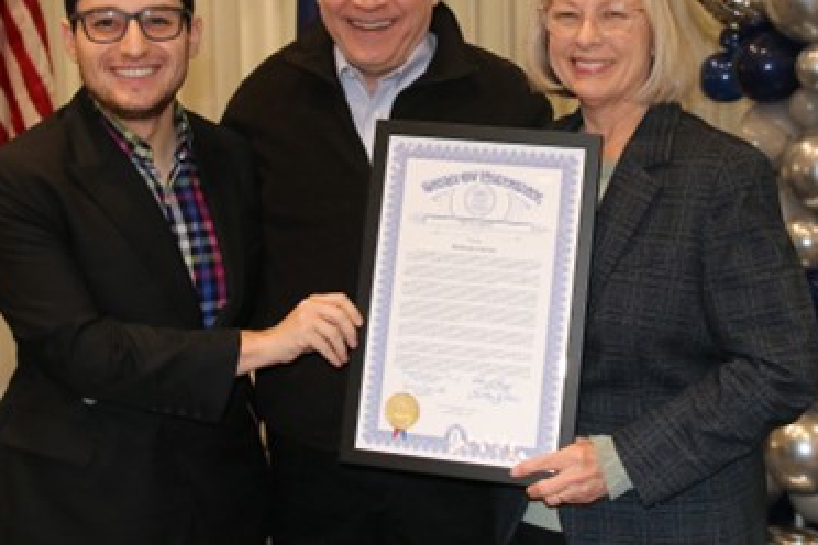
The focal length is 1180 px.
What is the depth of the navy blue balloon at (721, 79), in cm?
401.6
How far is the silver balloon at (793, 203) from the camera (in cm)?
383.2
